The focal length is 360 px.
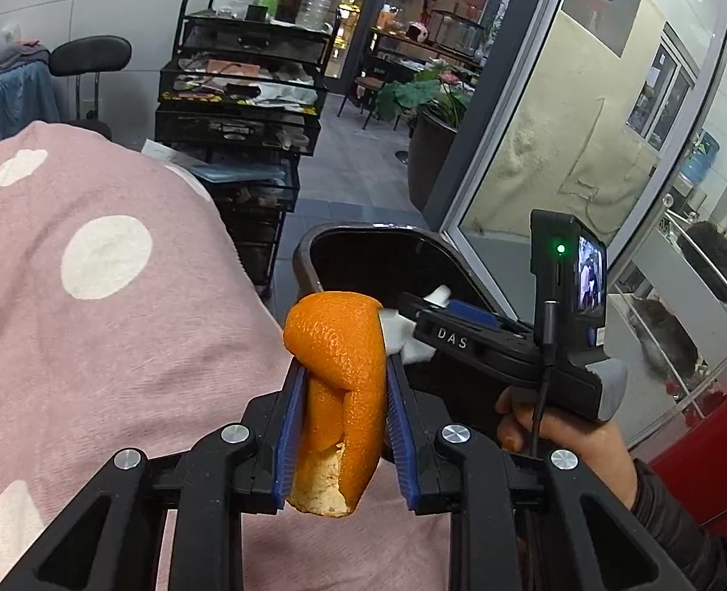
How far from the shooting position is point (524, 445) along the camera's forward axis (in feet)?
0.615

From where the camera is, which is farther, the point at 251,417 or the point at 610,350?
the point at 610,350

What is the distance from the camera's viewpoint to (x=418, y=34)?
129.92 inches

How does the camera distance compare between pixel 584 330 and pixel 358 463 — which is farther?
pixel 584 330

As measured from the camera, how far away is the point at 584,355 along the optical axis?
0.550 ft

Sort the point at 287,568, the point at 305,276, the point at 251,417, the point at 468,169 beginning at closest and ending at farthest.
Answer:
the point at 251,417 → the point at 287,568 → the point at 305,276 → the point at 468,169

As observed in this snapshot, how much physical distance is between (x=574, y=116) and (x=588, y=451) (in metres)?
1.855

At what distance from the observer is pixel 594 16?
1026 millimetres

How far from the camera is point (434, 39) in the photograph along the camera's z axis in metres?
3.509

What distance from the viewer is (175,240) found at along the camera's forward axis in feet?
0.734

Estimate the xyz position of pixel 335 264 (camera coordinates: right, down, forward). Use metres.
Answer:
(-0.033, -0.037, 0.432)

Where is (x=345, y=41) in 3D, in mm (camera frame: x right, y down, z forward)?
(-178, -2971, 3492)

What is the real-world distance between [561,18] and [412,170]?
1.317 meters

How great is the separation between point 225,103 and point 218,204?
0.718 feet

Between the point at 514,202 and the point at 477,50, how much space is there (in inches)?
132.88

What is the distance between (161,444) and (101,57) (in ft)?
4.097

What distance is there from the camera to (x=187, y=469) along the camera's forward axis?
0.064 m

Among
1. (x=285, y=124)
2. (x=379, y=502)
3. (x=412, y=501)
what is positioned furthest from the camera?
(x=285, y=124)

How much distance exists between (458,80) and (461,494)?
2564 mm

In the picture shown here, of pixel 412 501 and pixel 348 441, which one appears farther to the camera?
pixel 348 441

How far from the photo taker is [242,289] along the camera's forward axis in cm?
24.6

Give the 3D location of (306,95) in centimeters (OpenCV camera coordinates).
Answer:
(-11.1, -39.9, 64.1)

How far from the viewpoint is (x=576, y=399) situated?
15.2 cm
